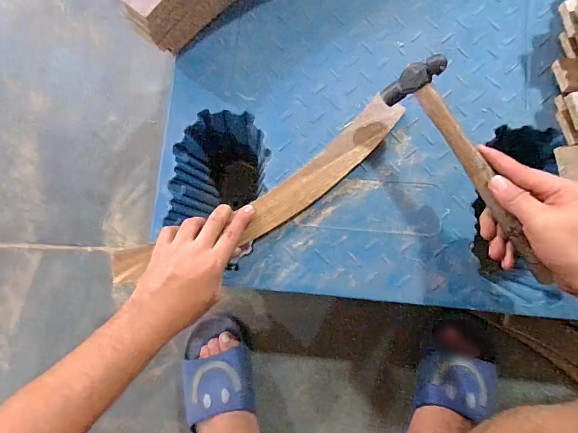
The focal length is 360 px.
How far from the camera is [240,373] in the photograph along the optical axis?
0.558 m

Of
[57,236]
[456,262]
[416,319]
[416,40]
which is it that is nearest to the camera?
[456,262]

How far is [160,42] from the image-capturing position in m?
0.494

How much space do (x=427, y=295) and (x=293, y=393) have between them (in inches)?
11.32

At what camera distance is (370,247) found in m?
0.479

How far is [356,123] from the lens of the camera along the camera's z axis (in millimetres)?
497

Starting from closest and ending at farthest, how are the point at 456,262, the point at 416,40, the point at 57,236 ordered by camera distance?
the point at 456,262 < the point at 416,40 < the point at 57,236

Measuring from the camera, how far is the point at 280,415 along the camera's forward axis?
1.918ft

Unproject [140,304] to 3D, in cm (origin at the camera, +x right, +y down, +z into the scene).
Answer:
(-16.1, 9.6, 39.5)

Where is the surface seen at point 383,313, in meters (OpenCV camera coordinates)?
(0.161, 0.166, 0.620)

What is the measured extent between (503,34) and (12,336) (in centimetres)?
94.0

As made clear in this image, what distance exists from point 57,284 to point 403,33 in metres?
0.699

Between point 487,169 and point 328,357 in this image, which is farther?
point 328,357

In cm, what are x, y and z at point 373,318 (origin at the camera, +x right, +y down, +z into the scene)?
(14.4, 17.5, 62.1)

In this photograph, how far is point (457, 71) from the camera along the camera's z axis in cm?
49.9

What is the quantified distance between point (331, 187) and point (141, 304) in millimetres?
274

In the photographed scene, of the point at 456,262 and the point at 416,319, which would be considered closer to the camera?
the point at 456,262

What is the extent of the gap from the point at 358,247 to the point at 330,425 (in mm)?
317

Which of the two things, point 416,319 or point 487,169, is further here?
point 416,319

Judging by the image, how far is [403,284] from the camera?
46.7 cm

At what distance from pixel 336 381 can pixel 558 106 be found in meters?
0.517

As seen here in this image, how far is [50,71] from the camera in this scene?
70.0 centimetres

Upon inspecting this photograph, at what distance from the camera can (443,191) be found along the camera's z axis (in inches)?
18.90
